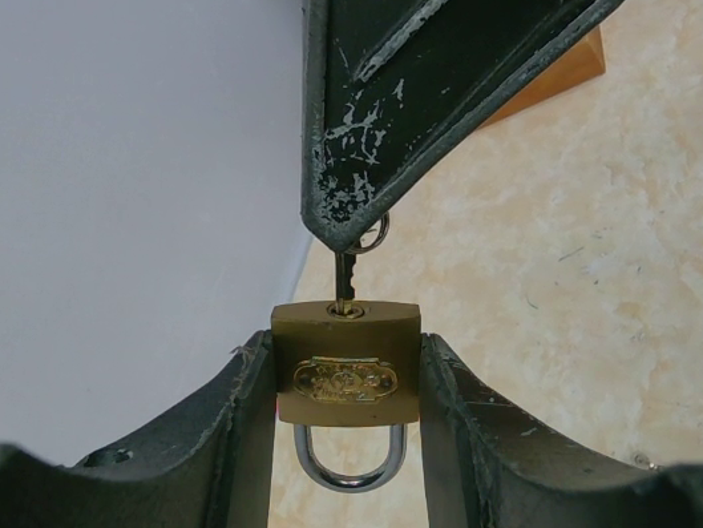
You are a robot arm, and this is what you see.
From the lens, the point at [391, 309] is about 14.0 cm away.
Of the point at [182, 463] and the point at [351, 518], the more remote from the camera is the point at [351, 518].
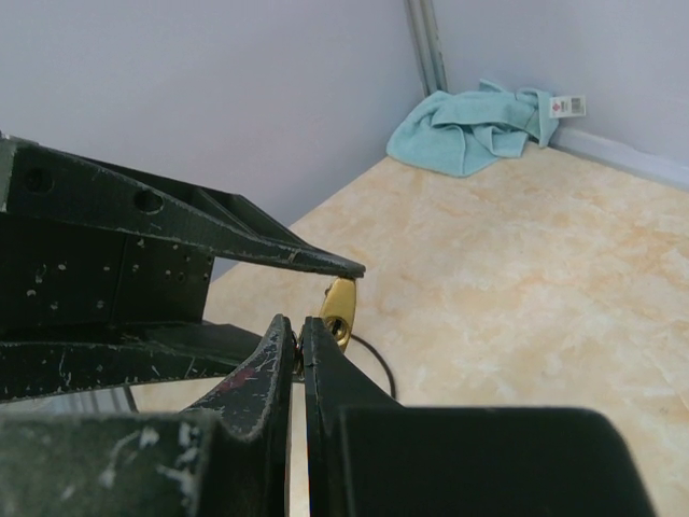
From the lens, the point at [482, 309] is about 55.7 cm away.
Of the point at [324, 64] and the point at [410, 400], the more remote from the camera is the point at [324, 64].
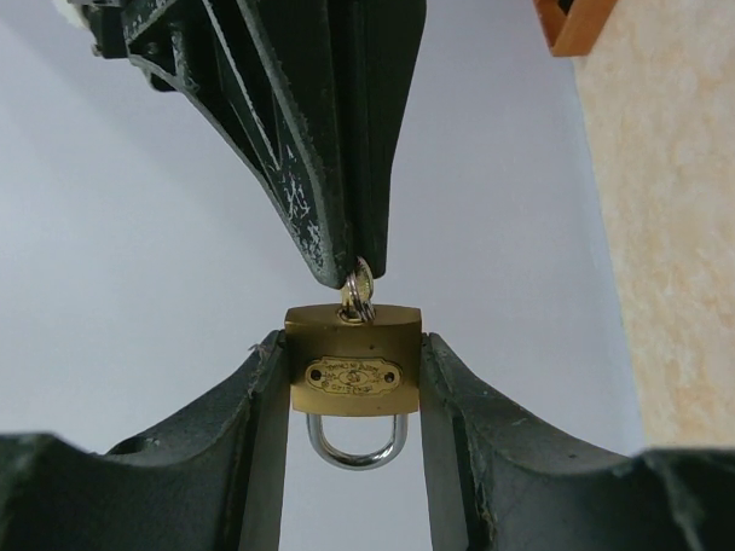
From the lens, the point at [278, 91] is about 11.1 cm away.
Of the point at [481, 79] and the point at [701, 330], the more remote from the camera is the point at [481, 79].
